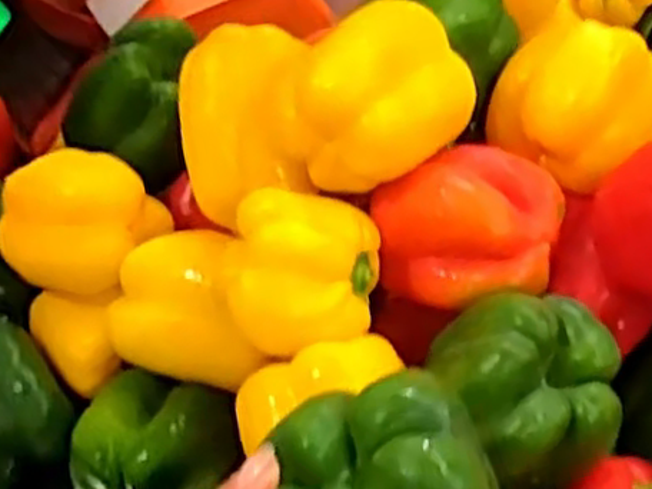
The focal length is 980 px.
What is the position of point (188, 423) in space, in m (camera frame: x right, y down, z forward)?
(-0.076, 0.101, 0.563)

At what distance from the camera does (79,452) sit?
56.0cm

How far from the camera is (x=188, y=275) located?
1.899 ft

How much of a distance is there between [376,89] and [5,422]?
29.0cm

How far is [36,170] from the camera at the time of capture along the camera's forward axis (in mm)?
612

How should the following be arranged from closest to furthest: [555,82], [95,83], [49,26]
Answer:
[555,82]
[95,83]
[49,26]

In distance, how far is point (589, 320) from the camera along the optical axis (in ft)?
1.574

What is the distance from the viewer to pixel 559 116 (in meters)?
0.542

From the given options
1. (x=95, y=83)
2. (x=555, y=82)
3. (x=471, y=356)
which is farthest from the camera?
(x=95, y=83)

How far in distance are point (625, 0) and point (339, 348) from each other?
0.514 metres

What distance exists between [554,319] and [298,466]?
0.158m

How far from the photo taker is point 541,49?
1.842 feet

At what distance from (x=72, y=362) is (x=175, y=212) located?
114 millimetres

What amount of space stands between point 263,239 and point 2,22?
515mm

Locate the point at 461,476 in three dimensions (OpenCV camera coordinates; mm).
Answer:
(49, 83, 348)

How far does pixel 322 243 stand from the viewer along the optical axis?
0.486 m

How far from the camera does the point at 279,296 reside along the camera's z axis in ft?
1.588

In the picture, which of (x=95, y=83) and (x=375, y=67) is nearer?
(x=375, y=67)

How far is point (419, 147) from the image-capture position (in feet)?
1.653

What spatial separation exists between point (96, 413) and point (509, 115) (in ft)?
0.955

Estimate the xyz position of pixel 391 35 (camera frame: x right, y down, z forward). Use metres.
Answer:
(0.034, -0.107, 0.498)

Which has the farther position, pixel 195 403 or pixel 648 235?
pixel 195 403

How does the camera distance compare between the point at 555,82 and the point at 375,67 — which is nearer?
the point at 375,67
